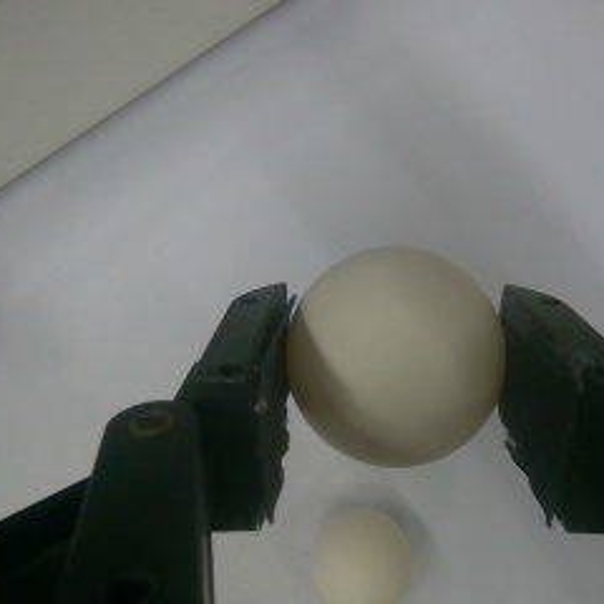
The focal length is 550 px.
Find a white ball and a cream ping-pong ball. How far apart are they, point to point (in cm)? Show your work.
White ball: pixel (363, 557), depth ≈ 20.0 cm
Cream ping-pong ball: pixel (396, 348), depth ≈ 7.5 cm
Offset across the image ≈ 8.8 cm
Depth offset = 20.0 - 7.5 = 12.5 cm
Straight-line distance = √(offset across the image² + depth offset²) = √(8.8² + 12.5²) = 15.3 cm
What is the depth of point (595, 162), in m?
0.265
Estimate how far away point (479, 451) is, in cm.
24.3
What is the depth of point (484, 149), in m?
0.266
